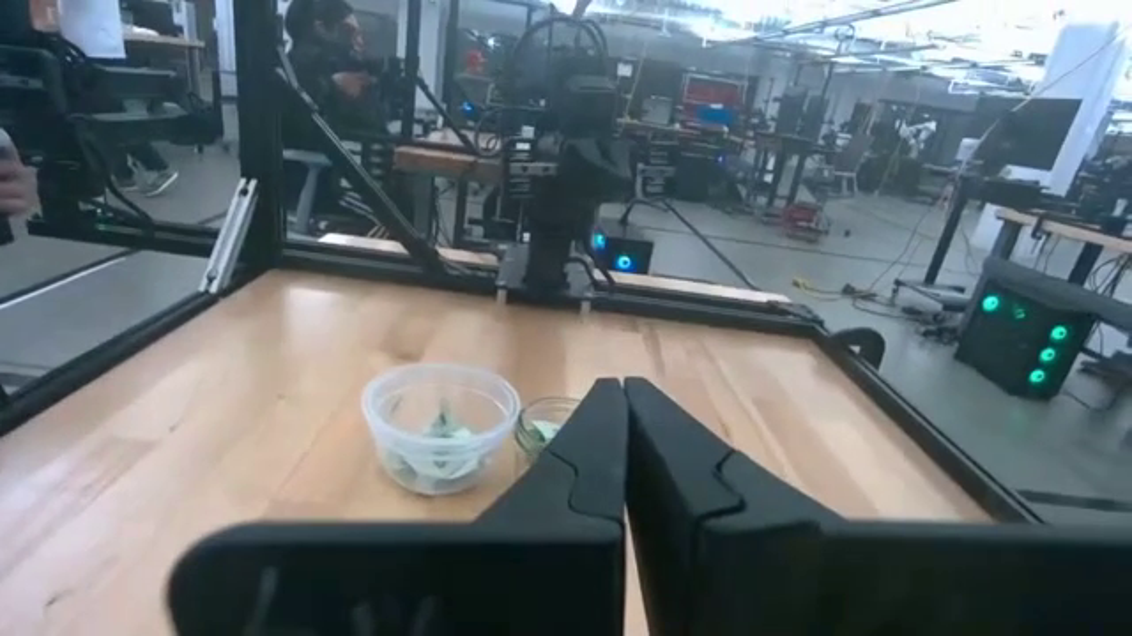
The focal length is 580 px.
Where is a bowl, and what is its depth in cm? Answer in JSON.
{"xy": [437, 407], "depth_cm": 43.0}
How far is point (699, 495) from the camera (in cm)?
6.3
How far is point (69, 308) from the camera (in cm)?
216.3
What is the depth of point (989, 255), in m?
3.44
